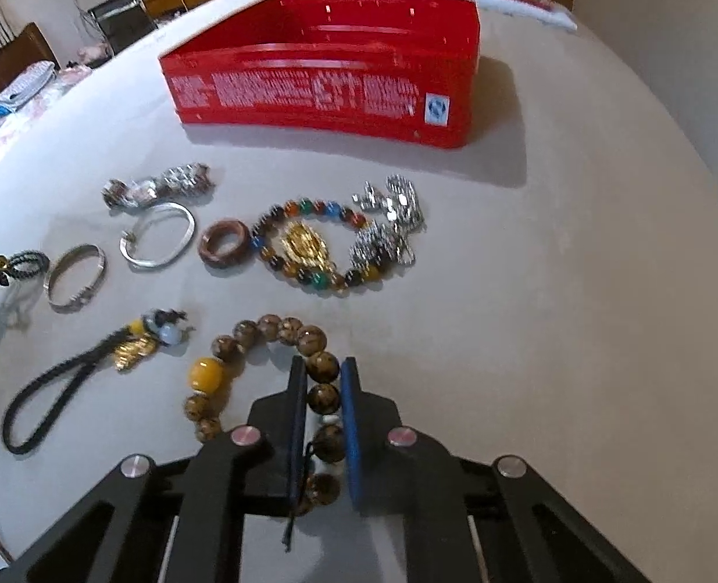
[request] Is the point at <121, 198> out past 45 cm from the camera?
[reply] No
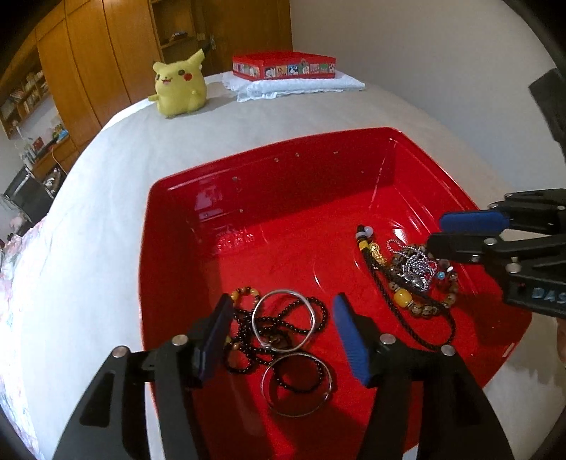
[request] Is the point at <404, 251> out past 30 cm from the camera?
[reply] No
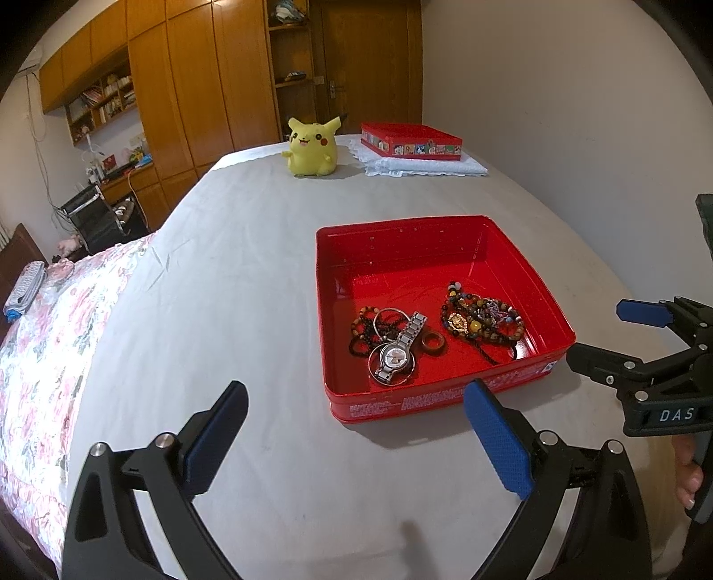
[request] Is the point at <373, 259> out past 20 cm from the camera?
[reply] Yes
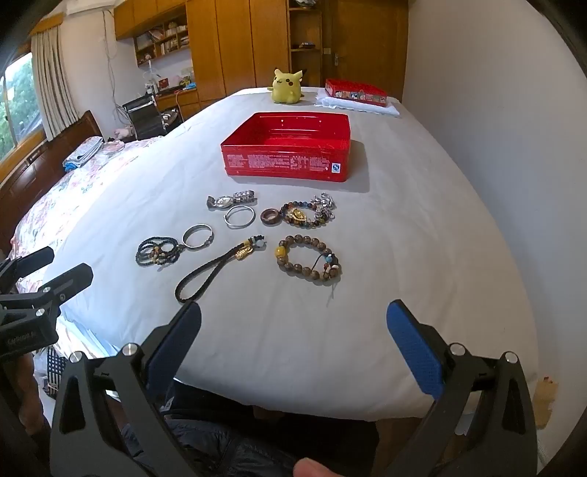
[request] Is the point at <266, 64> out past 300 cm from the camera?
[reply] No
